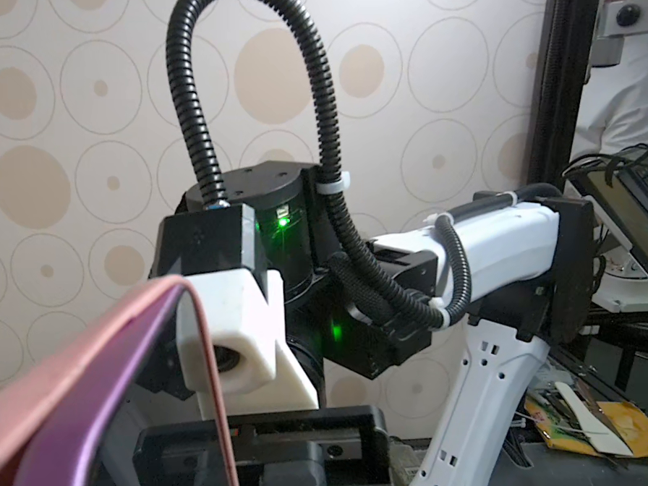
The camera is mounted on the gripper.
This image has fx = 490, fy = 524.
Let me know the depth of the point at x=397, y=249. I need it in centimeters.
Depth: 33.9 cm.
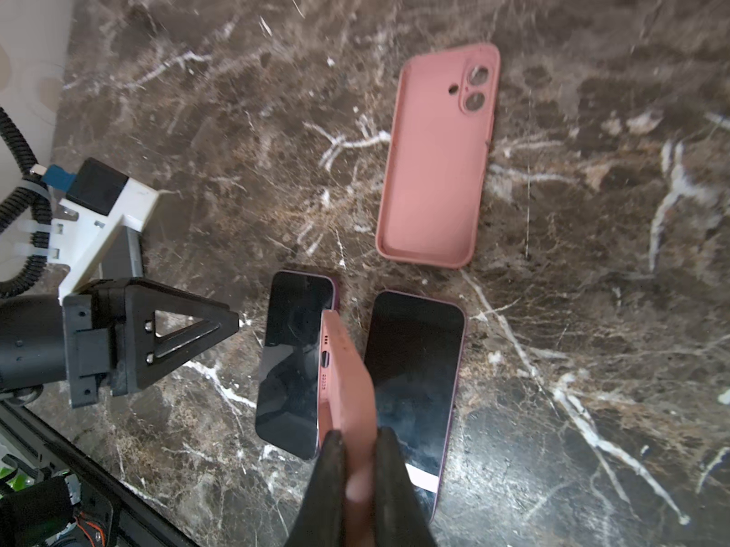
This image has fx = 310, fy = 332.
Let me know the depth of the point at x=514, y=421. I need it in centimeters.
Depth: 20.3 cm.
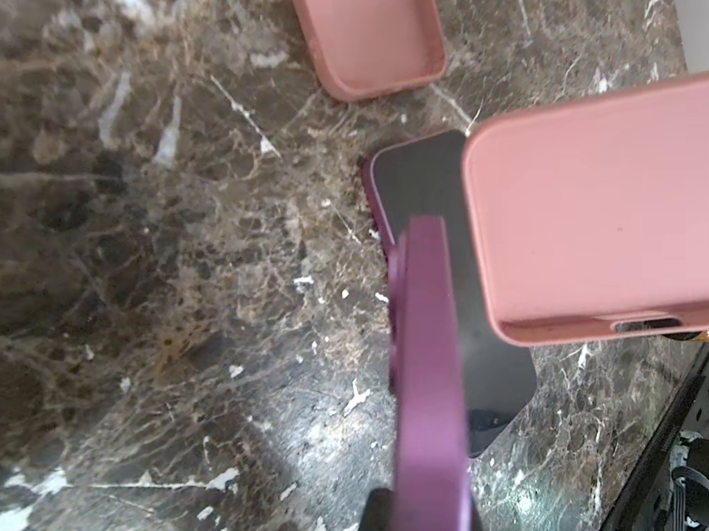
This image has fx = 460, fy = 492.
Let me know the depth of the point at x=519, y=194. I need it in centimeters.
Depth: 13.5 cm.
